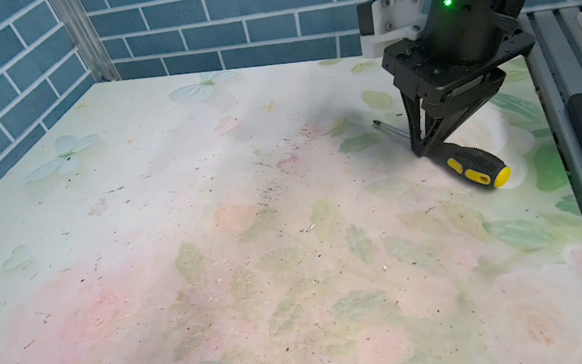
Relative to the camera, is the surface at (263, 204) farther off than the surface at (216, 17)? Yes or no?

No

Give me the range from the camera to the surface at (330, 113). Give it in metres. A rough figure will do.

0.46

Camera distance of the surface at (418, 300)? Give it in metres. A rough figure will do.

0.25

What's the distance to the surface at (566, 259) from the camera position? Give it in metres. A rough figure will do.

0.26

